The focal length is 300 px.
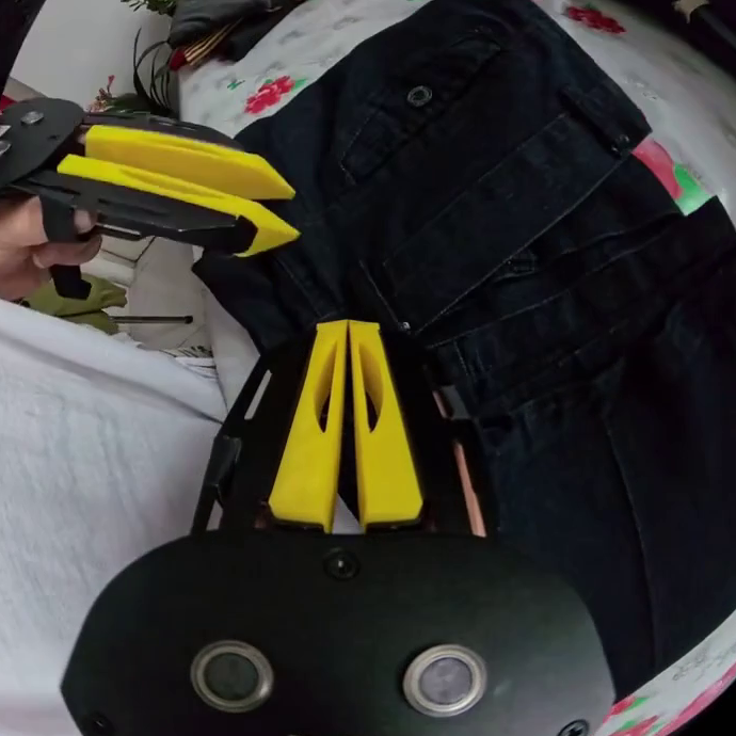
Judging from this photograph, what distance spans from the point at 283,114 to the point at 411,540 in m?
0.301

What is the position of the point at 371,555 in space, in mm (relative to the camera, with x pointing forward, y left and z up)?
(50, -2, -34)

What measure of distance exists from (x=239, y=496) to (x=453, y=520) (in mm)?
48

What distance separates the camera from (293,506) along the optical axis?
0.205ft

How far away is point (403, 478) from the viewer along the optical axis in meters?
0.070

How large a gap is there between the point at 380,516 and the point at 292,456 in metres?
0.026

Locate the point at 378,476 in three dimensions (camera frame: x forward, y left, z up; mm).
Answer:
(69, -3, -26)

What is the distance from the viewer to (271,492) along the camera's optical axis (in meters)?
0.064

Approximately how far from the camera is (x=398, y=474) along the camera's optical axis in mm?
70

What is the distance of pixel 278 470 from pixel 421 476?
0.112 feet

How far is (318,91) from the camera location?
0.613 feet

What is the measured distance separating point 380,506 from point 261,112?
449 millimetres

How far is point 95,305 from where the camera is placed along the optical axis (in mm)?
881

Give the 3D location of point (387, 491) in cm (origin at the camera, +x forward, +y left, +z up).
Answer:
(6.7, -0.5, -2.8)

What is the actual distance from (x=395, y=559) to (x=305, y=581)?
16 millimetres

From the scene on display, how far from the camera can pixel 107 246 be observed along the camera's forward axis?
151.9 centimetres

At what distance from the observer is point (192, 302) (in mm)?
1533

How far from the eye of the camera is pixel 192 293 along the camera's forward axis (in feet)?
5.047
